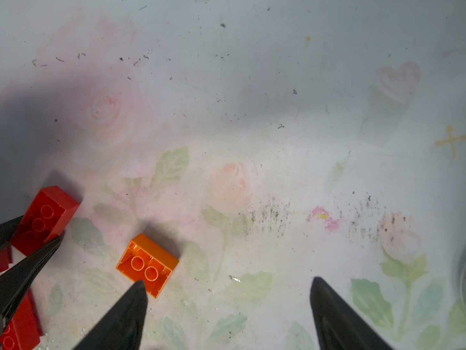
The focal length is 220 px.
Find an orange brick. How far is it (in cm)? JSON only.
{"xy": [148, 265], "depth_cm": 20.1}
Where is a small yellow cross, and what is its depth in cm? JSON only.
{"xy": [452, 140], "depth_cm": 19.1}
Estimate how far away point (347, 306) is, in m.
0.076
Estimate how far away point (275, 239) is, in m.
0.212
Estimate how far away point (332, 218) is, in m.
0.205
